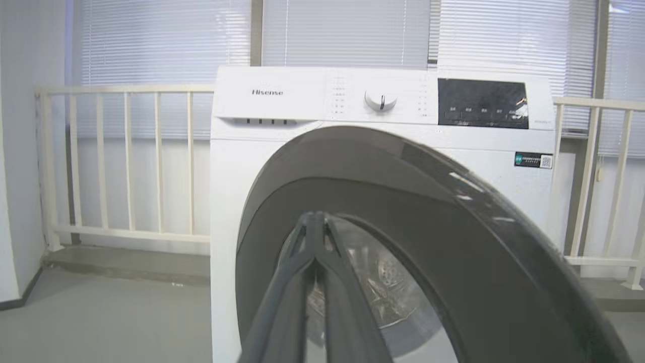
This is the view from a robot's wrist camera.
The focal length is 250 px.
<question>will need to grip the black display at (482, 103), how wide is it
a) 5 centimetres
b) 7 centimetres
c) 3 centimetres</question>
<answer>b</answer>
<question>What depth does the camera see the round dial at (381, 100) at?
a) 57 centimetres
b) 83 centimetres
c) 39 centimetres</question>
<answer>c</answer>
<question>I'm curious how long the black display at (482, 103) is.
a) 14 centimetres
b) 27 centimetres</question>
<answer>a</answer>
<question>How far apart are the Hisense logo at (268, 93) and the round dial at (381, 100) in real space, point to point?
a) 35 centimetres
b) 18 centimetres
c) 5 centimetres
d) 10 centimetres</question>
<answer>b</answer>
